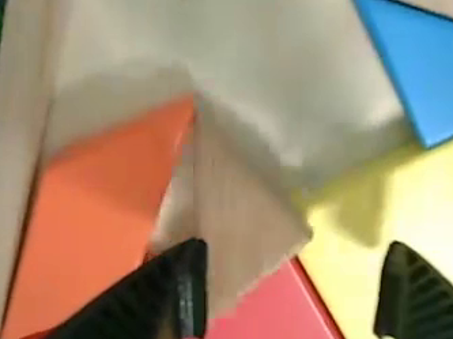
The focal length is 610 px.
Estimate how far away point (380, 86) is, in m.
0.12
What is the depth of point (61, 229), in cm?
13.2
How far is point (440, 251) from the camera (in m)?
0.13
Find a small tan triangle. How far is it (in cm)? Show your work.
Pixel: (250, 225)
Opposite edges: (197, 218), (292, 205)
Span in pixels = √((292 − 197)² + (218 − 205)²) = 96 px
Physical span ≈ 2.1 cm
Distance from the camera = focal length × physical span ÷ span in pixels = 610 × 2.1 ÷ 96 = 13.3 cm
